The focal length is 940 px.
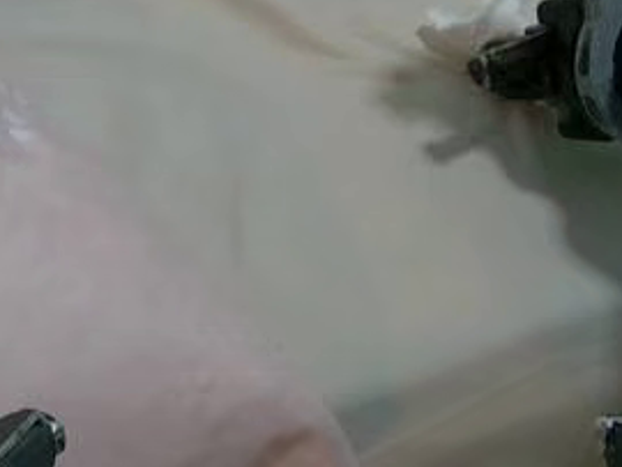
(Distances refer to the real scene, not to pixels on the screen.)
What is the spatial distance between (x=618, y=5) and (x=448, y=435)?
0.17m

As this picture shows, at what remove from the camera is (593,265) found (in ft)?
1.23

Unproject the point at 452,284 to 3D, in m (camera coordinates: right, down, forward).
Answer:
(0.054, 0.020, 0.367)

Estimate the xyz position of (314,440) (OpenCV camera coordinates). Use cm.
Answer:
(0.1, 5.9, 26.4)

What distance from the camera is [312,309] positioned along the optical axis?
0.36 m

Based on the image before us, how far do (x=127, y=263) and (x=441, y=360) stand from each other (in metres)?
0.14

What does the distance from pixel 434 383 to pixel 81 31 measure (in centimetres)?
25.8

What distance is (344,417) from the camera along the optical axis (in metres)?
0.33

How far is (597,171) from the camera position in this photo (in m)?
0.41

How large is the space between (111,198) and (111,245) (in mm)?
22

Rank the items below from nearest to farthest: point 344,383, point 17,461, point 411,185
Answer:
point 17,461 < point 344,383 < point 411,185

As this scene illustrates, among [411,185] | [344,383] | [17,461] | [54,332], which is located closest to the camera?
[17,461]

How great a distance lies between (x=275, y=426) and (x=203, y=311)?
37 millimetres

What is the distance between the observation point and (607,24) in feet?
1.17

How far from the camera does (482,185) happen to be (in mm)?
402

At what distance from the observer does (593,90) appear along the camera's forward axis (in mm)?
371

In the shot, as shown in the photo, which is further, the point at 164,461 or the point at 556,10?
the point at 556,10

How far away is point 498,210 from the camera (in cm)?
39.2

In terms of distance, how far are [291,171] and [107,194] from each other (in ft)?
0.49

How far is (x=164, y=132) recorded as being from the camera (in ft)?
1.38

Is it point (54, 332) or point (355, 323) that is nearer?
point (54, 332)

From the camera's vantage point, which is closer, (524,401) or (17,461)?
(17,461)

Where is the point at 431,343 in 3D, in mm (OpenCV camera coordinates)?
(44, 41, 349)
